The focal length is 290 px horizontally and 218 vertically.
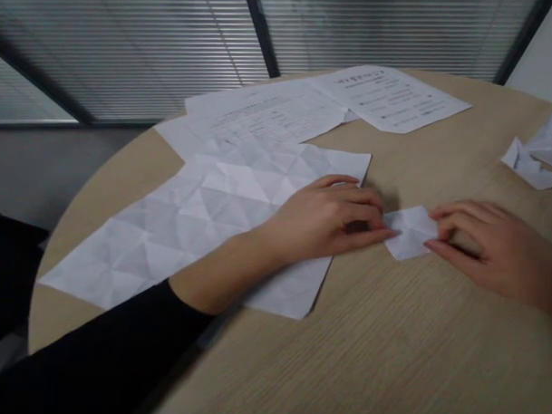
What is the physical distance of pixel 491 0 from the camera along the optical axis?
29.56 inches

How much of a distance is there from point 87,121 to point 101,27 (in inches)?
31.18

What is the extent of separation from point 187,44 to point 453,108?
122.9 centimetres

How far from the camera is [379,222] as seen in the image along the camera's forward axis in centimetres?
31.4

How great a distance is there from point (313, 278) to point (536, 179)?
0.338 m

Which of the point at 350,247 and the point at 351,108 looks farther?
the point at 351,108

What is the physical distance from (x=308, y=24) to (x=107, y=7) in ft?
2.412

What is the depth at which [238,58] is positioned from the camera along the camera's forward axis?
123.0 cm

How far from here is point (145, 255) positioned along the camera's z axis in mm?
384

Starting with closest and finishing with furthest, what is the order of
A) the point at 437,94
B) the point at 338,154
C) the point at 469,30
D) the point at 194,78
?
the point at 338,154, the point at 437,94, the point at 469,30, the point at 194,78

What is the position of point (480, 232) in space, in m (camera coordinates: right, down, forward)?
(0.205, 0.039, 0.264)

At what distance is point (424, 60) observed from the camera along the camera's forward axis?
1.029 metres

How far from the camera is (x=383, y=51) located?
1.031 m

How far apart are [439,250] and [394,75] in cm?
51.7

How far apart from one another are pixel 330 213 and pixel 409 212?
0.134 metres

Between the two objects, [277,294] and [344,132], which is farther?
[344,132]

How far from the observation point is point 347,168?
0.409 m

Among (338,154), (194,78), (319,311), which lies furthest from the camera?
(194,78)

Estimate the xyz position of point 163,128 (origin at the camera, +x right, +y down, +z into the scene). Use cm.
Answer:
(-18.9, -18.2, 54.4)

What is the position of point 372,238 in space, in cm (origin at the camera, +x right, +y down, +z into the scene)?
(10.4, 4.7, 31.3)

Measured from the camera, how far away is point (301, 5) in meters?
0.932

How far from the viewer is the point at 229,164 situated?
1.440 feet

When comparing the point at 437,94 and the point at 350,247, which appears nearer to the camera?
the point at 350,247
